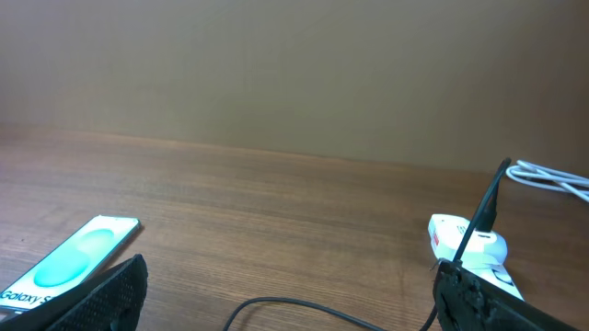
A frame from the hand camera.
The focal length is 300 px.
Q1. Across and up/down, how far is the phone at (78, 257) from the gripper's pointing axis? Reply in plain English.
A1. The alignment correction needed for the phone at (78, 257) in the gripper's own frame is 24.3 cm to the left and 16.4 cm down.

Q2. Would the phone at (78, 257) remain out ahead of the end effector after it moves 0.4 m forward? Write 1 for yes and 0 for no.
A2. 0

